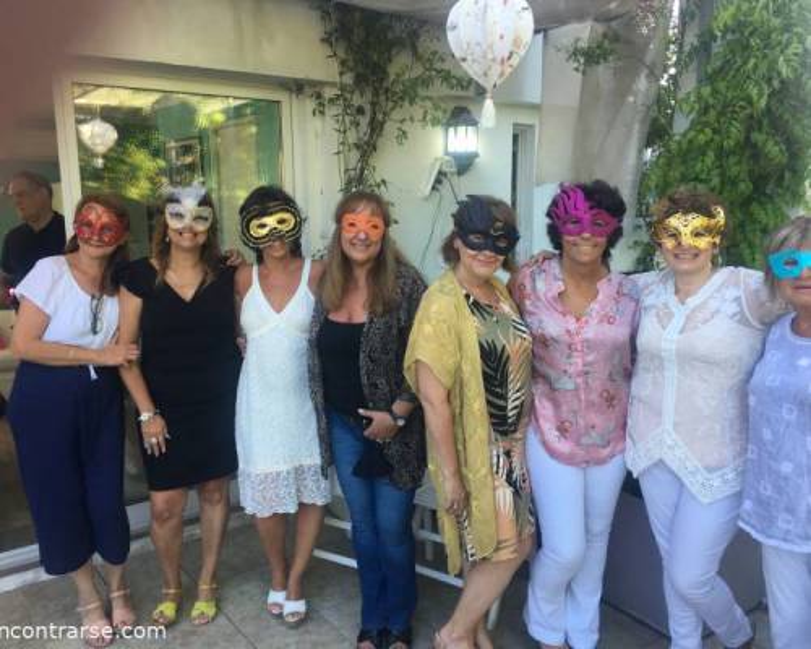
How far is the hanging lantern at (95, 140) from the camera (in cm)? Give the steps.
Edge pixels: (79, 123), (103, 167)
Real size ~ 25.1 cm
Apparent size = sqrt((103 - 79)**2 + (167 - 123)**2) = 50 px
Focal length ~ 710 px
Distance from the camera = focal length * real size / apparent size = 710 * 25.1 / 50 = 356.4 cm
